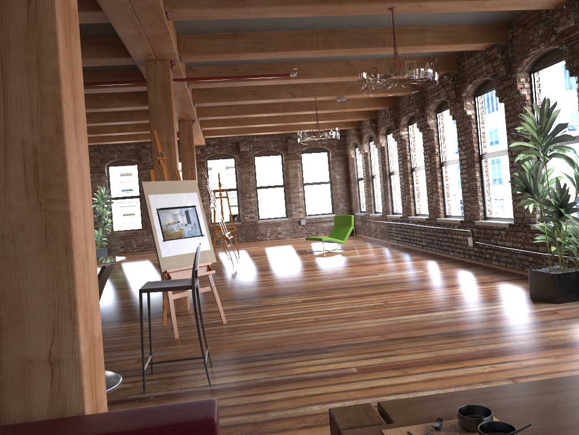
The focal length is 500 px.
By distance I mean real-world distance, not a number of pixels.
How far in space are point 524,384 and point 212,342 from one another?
11.0 ft

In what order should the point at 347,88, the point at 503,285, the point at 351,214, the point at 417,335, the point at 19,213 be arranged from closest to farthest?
the point at 19,213 < the point at 417,335 < the point at 503,285 < the point at 347,88 < the point at 351,214

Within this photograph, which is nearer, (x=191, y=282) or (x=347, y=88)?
(x=191, y=282)

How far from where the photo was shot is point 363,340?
4.33 meters

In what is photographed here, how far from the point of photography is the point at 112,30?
5841 mm

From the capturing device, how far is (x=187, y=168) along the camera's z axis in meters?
10.5

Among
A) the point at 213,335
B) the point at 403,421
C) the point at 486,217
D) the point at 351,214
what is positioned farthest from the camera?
the point at 351,214

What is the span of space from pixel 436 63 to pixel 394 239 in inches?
296

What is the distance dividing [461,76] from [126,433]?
774cm

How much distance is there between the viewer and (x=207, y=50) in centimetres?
619

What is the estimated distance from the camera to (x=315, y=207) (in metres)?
15.9

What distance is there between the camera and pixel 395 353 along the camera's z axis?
3913mm

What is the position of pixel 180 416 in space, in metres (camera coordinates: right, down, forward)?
(-0.35, 0.71, 1.61)

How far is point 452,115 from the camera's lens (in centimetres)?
853

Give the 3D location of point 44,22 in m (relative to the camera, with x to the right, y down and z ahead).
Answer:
(-0.86, -0.60, 1.75)

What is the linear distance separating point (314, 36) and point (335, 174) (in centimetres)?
963

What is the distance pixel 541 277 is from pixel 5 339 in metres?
5.04

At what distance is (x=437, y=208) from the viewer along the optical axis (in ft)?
31.3

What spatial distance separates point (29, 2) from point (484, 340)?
3.89 metres

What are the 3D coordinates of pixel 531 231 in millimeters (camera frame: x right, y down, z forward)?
(3178, 493, 6571)

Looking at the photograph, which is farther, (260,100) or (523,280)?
(260,100)

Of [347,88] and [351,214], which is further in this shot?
[351,214]

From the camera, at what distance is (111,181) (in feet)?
49.5
